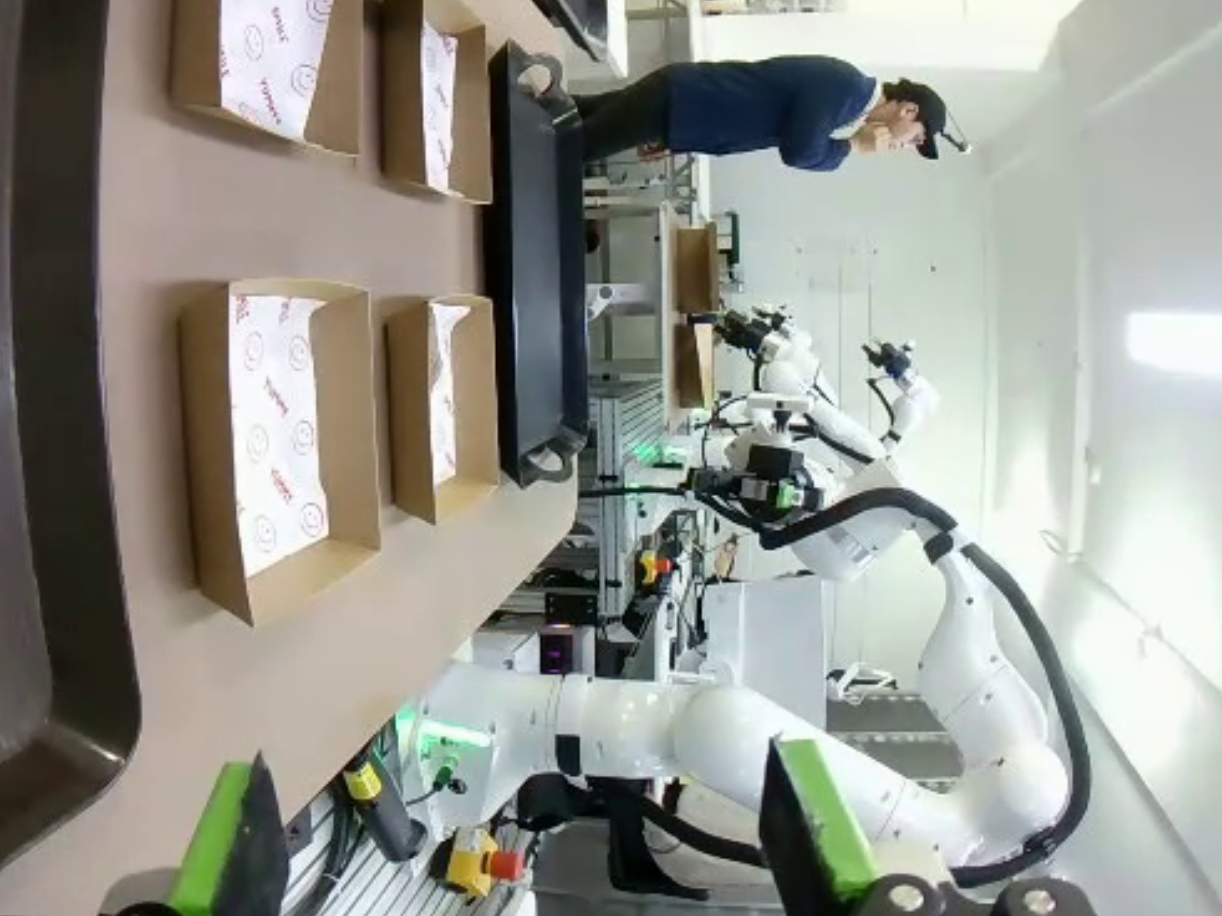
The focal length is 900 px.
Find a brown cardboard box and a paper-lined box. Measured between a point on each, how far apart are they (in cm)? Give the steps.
Brown cardboard box: pixel (424, 499), depth ≈ 56.7 cm
Paper-lined box: pixel (275, 349), depth ≈ 42.6 cm
Difference across the image ≈ 9.5 cm
Depth difference = 56.7 - 42.6 = 14.1 cm
Total distance = sqrt(difference across the image^2 + depth difference^2) = sqrt(9.5^2 + 14.1^2) = 17.0 cm
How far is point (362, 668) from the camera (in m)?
0.542
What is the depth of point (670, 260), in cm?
240.8
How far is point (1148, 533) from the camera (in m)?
2.775
